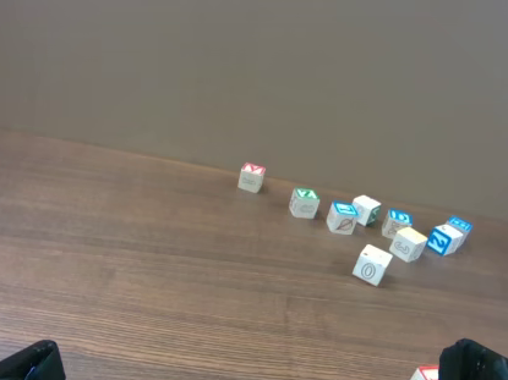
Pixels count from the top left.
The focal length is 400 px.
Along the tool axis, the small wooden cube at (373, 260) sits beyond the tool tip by 295 mm.
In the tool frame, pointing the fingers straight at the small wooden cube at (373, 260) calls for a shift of 123 mm right and 155 mm down.
